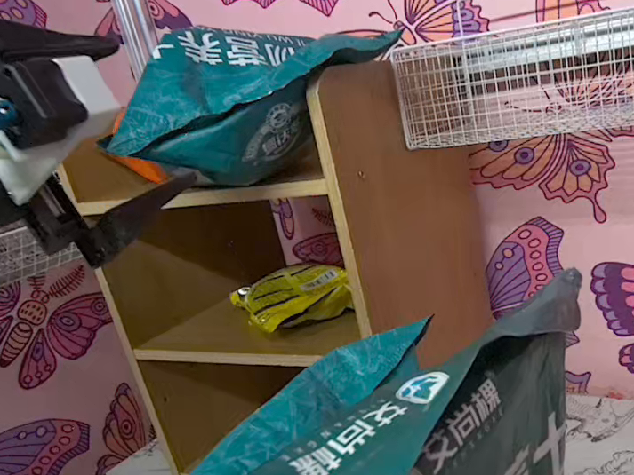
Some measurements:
farther one between the spot at <278, 178> and the spot at <200, 7> = the spot at <200, 7>
sensor-to-spot at <115, 176> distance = 719 mm
the spot at <43, 167> observed depth = 409 mm
shallower of the spot at <621, 118> and the spot at <197, 51> = the spot at <197, 51>
the spot at <629, 49> distance from lens = 593 mm
line length the spot at <278, 178> to the spot at <197, 51> = 105 mm
the spot at <621, 118> to the spot at <115, 176> straight line = 536 mm
